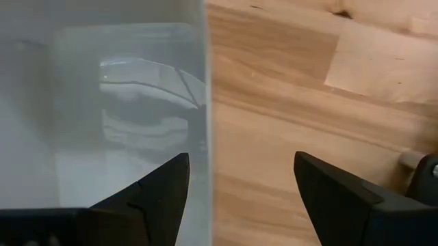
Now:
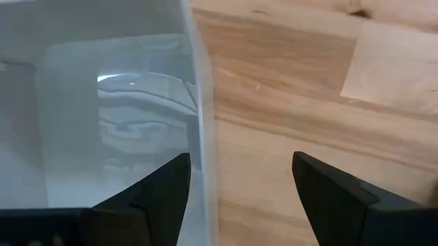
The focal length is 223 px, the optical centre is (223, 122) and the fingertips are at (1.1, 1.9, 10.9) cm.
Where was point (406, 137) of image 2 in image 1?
[376, 122]
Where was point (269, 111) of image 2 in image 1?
[261, 95]
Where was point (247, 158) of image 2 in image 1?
[242, 137]
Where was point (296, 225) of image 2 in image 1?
[283, 196]
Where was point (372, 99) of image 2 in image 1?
[350, 88]
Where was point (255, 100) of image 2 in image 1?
[250, 85]
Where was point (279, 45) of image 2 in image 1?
[273, 38]
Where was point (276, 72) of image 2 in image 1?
[269, 61]
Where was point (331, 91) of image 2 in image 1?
[316, 80]
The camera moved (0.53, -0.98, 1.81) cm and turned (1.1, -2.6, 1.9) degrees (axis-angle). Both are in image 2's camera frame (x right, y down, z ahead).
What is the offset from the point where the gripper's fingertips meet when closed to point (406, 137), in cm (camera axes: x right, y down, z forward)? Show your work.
Match in image 1: (376, 122)
Lens distortion: small
Corrected for the turn = (376, 122) rotated by (-1.1, 2.6, -1.9) degrees = (391, 121)
Shift in y = 121 - 137 = -16 px
Pixels from centre = 121 - 122 = -1 px
Depth = (focal length × move down - pixels from centre × move ahead) / shift = (223 × (-0.98) - (-1) × 1.81) / (-16) = (-218.54 - (-1.81)) / (-16) = -216.73 / (-16) = 13.5 cm
Right of the camera = (x - centre x) × depth / focal length = (406 - 223) × 13.5 / 223 = 11.1 cm
Down from the camera = (y - centre y) × depth / focal length = (137 - 122) × 13.5 / 223 = 0.9 cm
Offset = (right, down, depth) - fingertips = (11.1, 0.9, 13.5) - (1.1, 1.9, 10.9) = (10.0, -1.0, 2.6) cm
Between the fingers? no
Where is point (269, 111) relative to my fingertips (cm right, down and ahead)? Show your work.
Match in image 1: (261, 95)
Lens distortion: small, but the shift is too small to rely on once the turn is undone
Estimated depth ≈ 13.6 cm
Right of the camera = (x - centre x) × depth / focal length = (269 - 223) × 13.6 / 223 = 2.8 cm
Down from the camera = (y - centre y) × depth / focal length = (111 - 122) × 13.6 / 223 = -0.7 cm
Offset = (right, down, depth) - fingertips = (2.8, -0.7, 13.6) - (1.1, 1.9, 10.9) = (1.7, -2.6, 2.7) cm
Between the fingers? no
